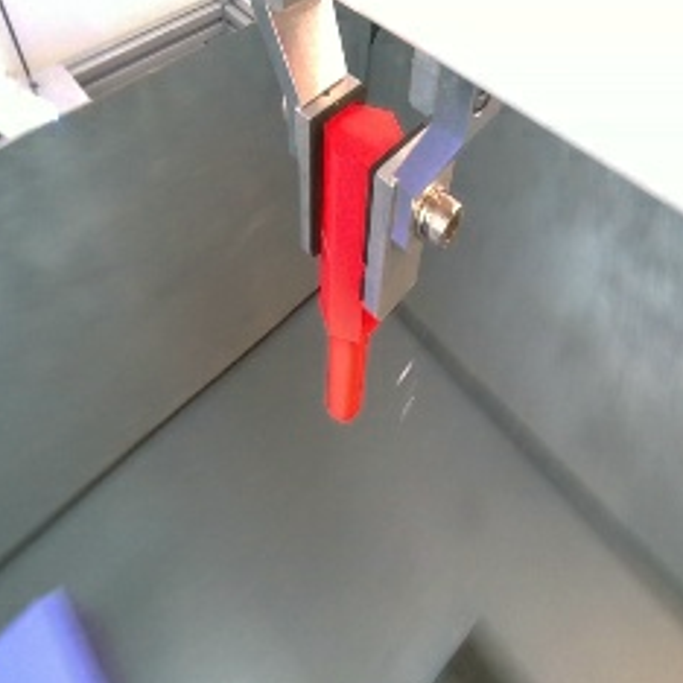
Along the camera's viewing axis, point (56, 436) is 37 centimeters out.
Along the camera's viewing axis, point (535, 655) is 35 centimeters out.
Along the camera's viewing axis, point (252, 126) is 44 centimeters out.
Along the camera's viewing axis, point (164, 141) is 40 centimeters out.
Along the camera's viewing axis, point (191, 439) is 41 centimeters out.
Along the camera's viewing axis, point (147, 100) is 39 centimeters out.
